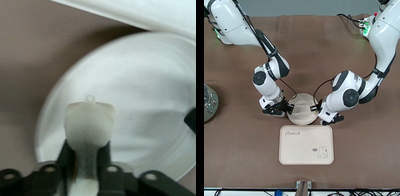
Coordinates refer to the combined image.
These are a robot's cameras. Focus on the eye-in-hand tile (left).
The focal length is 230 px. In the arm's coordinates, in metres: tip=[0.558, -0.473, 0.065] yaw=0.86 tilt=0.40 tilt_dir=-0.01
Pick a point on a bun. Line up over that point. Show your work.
Bun: pixel (86, 140)
Where the gripper would land: (86, 161)
Offset right in the image ≈ -0.003 m
Offset up in the image ≈ 0.036 m
Image right, in the arm's axes = (cos(yaw), sin(yaw)) = (cos(0.86), sin(0.86)) = (0.652, 0.758)
Image up, in the arm's axes = (-sin(yaw), cos(yaw)) = (-0.758, 0.652)
Move = offset right · image right + offset up · image up = -0.003 · (0.652, 0.758) + 0.036 · (-0.758, 0.652) = (-0.029, 0.021) m
Target = tip + move = (0.558, -0.473) + (-0.029, 0.021) = (0.529, -0.452) m
Length of the move = √((-0.029)² + 0.021²) = 0.036 m
Lined up already (within 0.02 m)? 0.036 ≥ 0.02, so no
